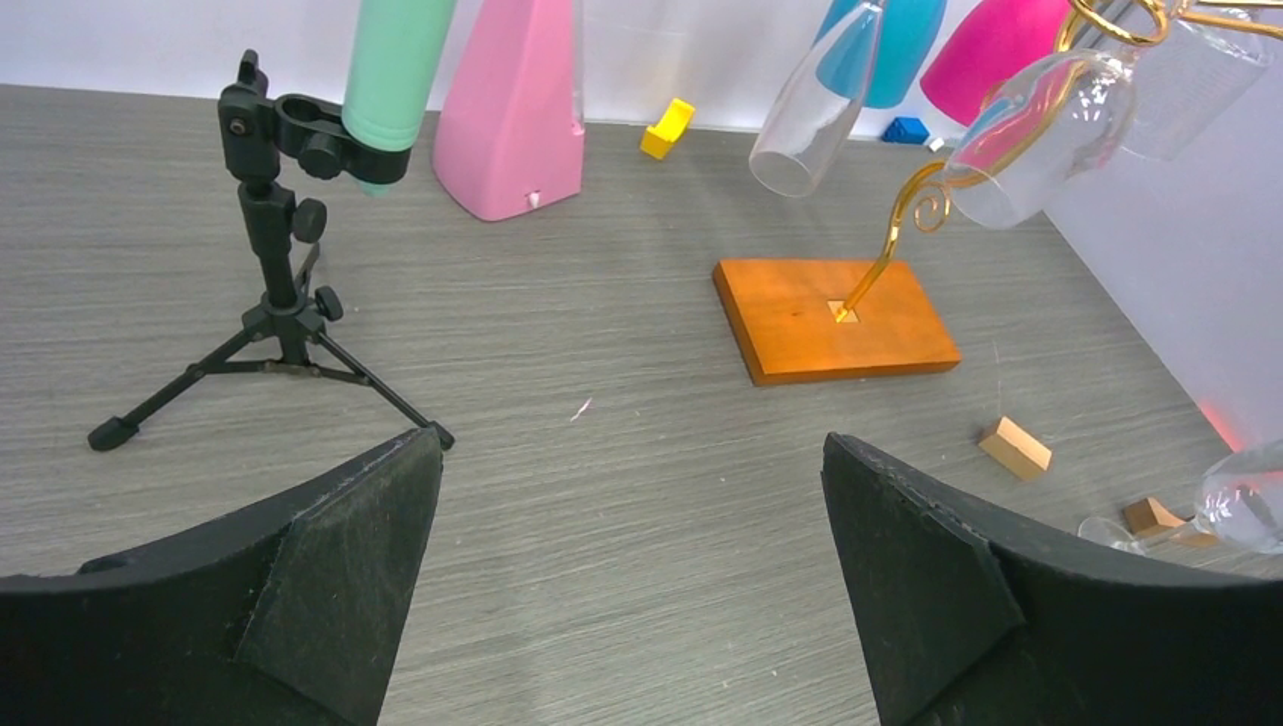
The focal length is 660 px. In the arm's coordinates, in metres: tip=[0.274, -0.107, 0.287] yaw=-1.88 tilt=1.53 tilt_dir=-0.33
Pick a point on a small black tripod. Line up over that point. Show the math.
Small black tripod: pixel (291, 127)
Where the gripper would land: (498, 690)
Offset right in the image ≈ -0.129 m
Offset up in the image ≈ 0.169 m
Image right, in the arm's axes = (cos(yaw), sin(yaw)) = (cos(-1.88), sin(-1.88)) = (-0.304, -0.953)
Image up, in the arm's axes = (-sin(yaw), cos(yaw)) = (0.953, -0.304)
Move = offset right × image right + offset up × image up = -0.129 × (-0.304, -0.953) + 0.169 × (0.953, -0.304) = (0.200, 0.072) m
Target = tip + move = (0.274, -0.107) + (0.200, 0.072) = (0.474, -0.035) m
Distance to move = √(0.200² + 0.072²) = 0.213 m
Lined up before moving (within 0.02 m)? 0.213 ≥ 0.02, so no
